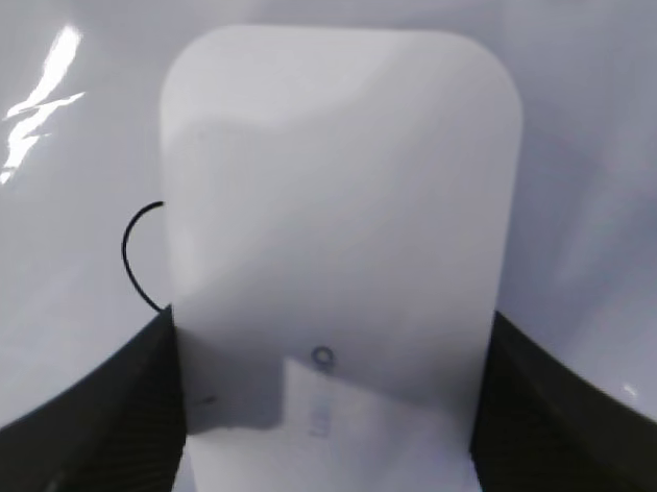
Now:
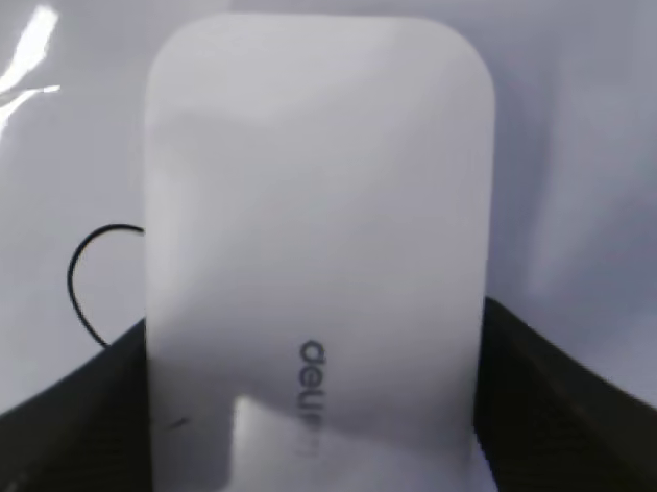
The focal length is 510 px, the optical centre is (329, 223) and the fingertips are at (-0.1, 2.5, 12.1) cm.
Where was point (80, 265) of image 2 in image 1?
[132, 237]
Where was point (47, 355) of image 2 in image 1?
[104, 318]
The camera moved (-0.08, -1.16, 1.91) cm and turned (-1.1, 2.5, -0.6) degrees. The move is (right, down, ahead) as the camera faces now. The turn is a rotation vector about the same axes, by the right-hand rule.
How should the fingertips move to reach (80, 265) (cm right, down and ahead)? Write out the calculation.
In image 1: (132, 237)
Lens distortion: small
With the camera's turn undone = (132, 237) rotated by (1.1, -2.5, 0.6) degrees = (106, 225)
Parallax in y = 225 - 265 = -40 px
Pixels from centre = 225 - 223 = 2 px
Depth = (focal length * move down - pixels from centre * move ahead) / parallax = (510 * (-1.16) - 2 * 1.91) / (-40) = (-591.6 - 3.82) / (-40) = -595.42 / (-40) = 14.9 cm
Right of the camera = (x - centre x) * depth / focal length = (80 - 329) * 14.9 / 510 = -7.3 cm
Down from the camera = (y - centre y) * depth / focal length = (265 - 223) * 14.9 / 510 = 1.2 cm
Offset = (right, down, depth) - fingertips = (-7.3, 1.2, 14.9) - (-0.1, 2.5, 12.1) = (-7.2, -1.3, 2.8) cm
If I closed now, would that point be between the fingertips? no
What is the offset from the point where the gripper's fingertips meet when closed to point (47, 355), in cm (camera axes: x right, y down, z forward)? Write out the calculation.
In image 1: (104, 318)
Lens distortion: small
With the camera's turn undone = (104, 318) rotated by (1.1, -2.5, 0.6) degrees = (77, 307)
Parallax in y = 307 - 355 = -48 px
Pixels from centre = 307 - 223 = 84 px
Depth = (focal length * move down - pixels from centre * move ahead) / parallax = (510 * (-1.16) - 84 * 1.91) / (-48) = (-591.6 - 160.44) / (-48) = -752.04 / (-48) = 15.7 cm
Right of the camera = (x - centre x) * depth / focal length = (47 - 329) * 15.7 / 510 = -8.7 cm
Down from the camera = (y - centre y) * depth / focal length = (355 - 223) * 15.7 / 510 = 4.1 cm
Offset = (right, down, depth) - fingertips = (-8.7, 4.1, 15.7) - (-0.1, 2.5, 12.1) = (-8.6, 1.6, 3.6) cm
If I closed now, would that point be between the fingertips? no
